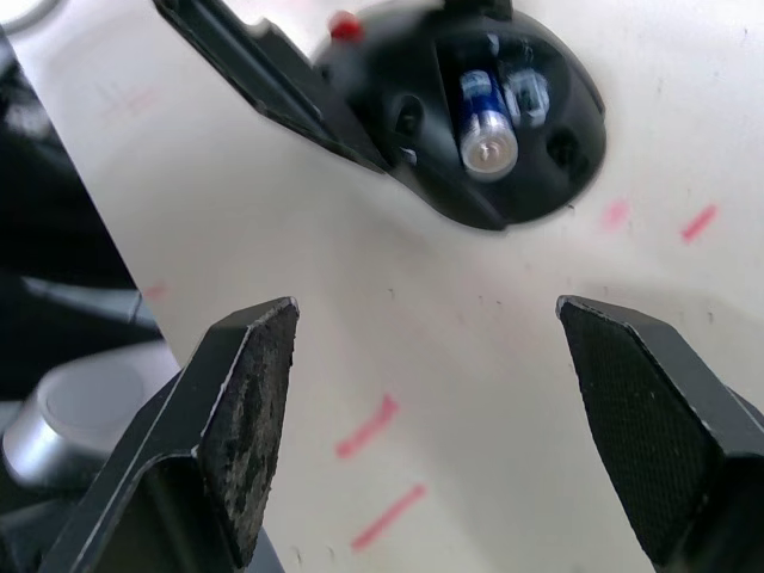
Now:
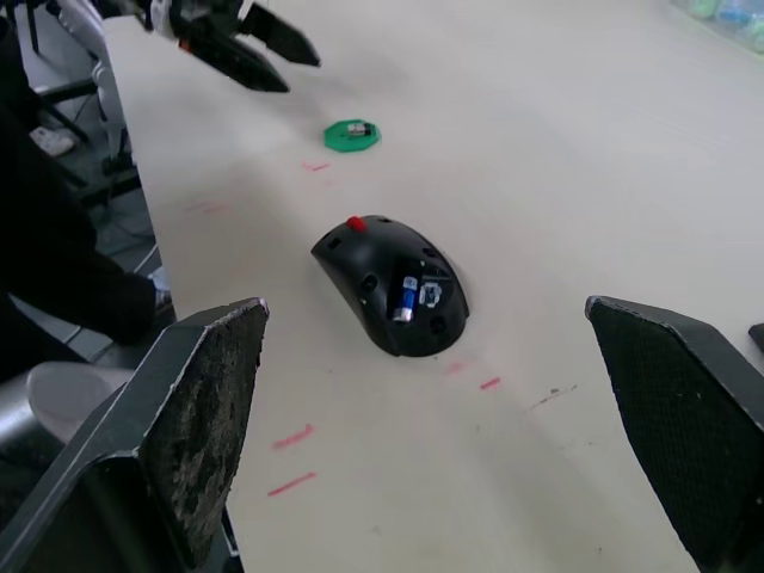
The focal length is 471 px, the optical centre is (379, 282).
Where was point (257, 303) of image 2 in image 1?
on the gripper
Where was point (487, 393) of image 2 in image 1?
[701, 244]
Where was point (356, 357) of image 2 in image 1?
[427, 254]
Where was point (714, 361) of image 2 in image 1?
on the gripper
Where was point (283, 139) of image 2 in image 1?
out of view
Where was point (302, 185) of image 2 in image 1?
hidden
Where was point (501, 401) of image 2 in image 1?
[739, 251]
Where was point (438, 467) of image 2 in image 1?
hidden
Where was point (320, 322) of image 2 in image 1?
[349, 216]
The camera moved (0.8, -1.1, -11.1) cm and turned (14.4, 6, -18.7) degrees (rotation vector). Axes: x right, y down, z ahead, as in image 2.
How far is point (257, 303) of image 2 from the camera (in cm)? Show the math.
Match in image 1: it moves with the camera, so can't triangulate
Depth: about 9.6 cm
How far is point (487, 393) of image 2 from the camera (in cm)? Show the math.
Match in image 1: (701, 244)
Lens distortion: small
Without the rotation = (701, 244) rotated by (-14.4, -6, 18.7) degrees = (621, 456)
Parallax in x = 621 - 487 = 134 px
Pixels from centre = 621 - 379 = 242 px
Depth = (focal length * move right - pixels from centre * move ahead) / parallax = (471 * 0.8 - 242 * (-11.1)) / 134 = (376.8 - (-2686.2)) / 134 = 3063 / 134 = 22.9 cm
